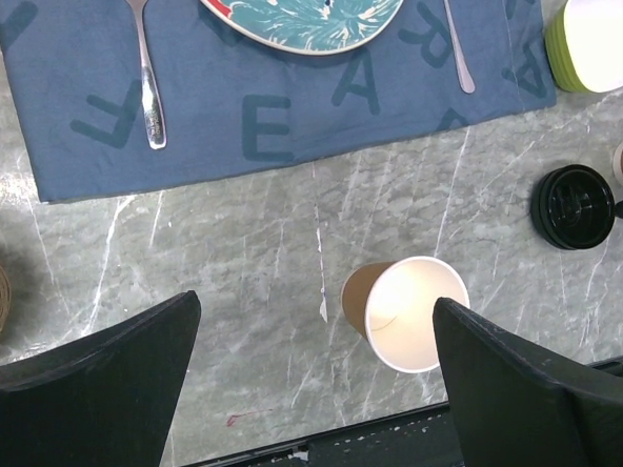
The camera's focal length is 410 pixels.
What is the projected distance from the fingertips to the spoon near <156, 128> along the approach direction? Answer: approximately 20 cm
If the end effector travels 10 cm straight along where it's pointed, does it stop short of the separate black lid? Answer: yes
L/R offset to the spoon near <156, 128> from the tips? Answer: 13 cm to the left
What lateral offset separates the separate black lid from the gripper's fingertips? Answer: 27 cm to the right
